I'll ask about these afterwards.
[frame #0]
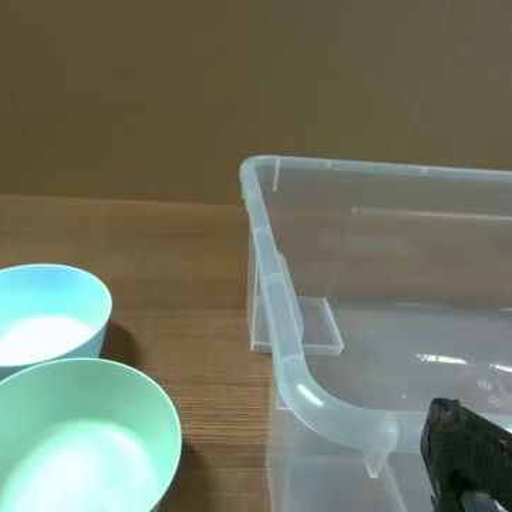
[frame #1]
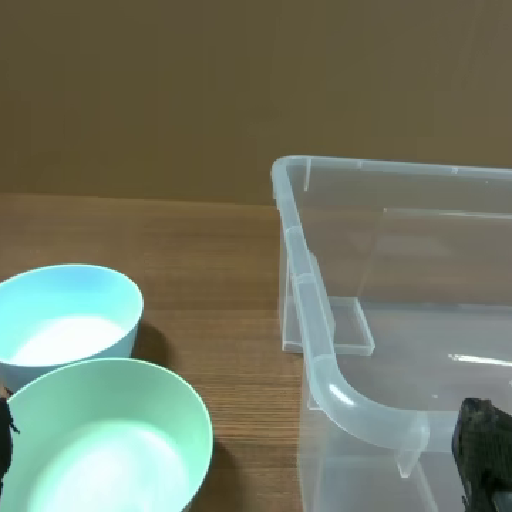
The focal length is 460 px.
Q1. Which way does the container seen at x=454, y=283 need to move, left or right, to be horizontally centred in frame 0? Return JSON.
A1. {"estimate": "left"}

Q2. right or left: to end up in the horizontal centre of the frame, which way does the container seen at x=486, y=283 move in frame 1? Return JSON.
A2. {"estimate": "left"}

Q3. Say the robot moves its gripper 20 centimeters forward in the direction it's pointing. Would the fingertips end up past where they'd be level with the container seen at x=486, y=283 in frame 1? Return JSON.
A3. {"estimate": false}

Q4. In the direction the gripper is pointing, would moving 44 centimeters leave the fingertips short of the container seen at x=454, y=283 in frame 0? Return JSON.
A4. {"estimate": false}

